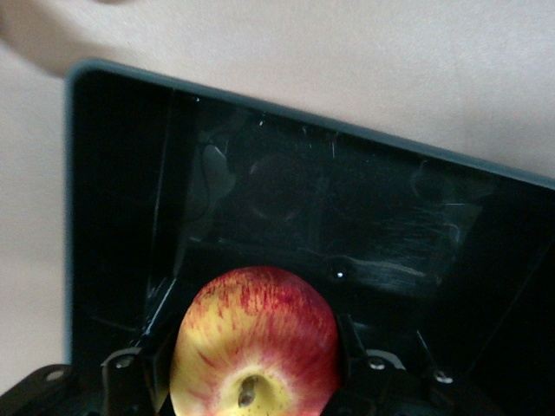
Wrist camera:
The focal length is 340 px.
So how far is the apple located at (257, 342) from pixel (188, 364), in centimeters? 2.7 centimeters.
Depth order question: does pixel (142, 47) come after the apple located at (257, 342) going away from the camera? Yes.
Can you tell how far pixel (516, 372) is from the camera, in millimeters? 263 millimeters.
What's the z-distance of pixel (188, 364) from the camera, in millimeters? 126 millimeters.
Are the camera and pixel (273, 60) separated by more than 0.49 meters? No.
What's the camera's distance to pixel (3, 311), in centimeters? 30.1 centimeters.
